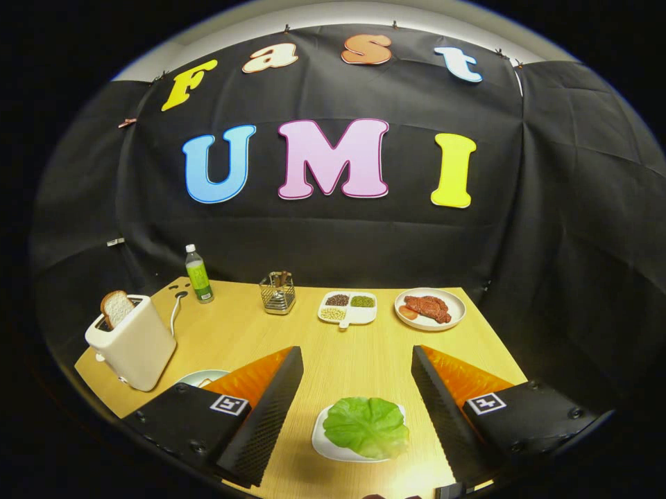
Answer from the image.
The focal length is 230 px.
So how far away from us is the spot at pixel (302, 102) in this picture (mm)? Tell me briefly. I'd say 619 millimeters.
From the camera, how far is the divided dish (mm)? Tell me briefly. About 601 millimeters.
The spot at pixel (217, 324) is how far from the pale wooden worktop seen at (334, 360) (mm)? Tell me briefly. The distance is about 364 millimeters.
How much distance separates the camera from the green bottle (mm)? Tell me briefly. 642 millimeters.
